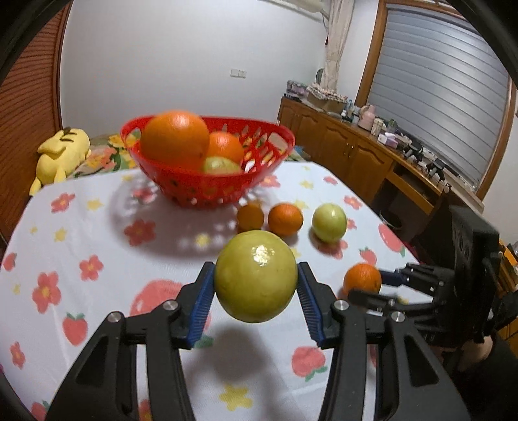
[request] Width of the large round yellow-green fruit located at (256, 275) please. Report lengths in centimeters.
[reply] approximately 4.4 cm
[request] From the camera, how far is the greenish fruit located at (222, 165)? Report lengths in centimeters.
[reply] approximately 23.7 cm
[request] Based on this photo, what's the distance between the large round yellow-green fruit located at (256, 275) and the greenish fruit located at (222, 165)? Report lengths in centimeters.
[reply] approximately 17.6 cm
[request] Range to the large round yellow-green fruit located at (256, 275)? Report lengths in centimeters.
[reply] approximately 9.1 cm
